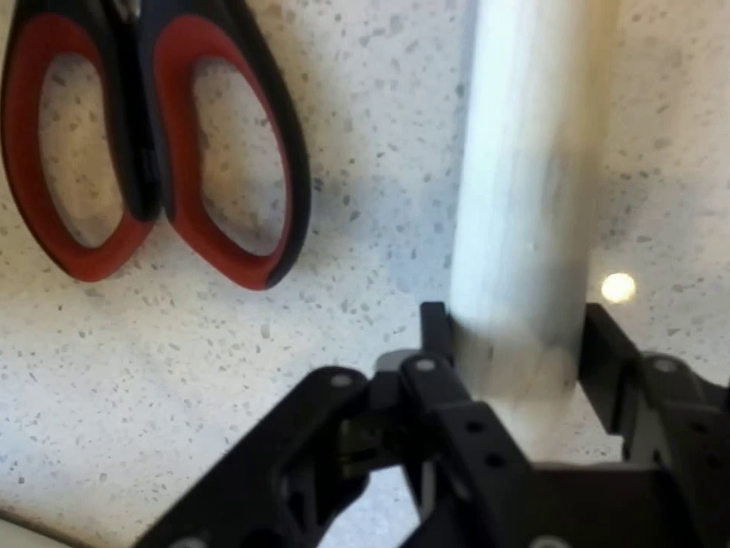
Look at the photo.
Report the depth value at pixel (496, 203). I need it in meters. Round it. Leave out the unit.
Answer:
0.14
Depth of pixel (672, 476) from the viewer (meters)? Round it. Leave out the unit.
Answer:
0.08
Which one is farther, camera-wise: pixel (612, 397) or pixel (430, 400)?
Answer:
pixel (612, 397)
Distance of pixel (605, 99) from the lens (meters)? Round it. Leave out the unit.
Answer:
0.13
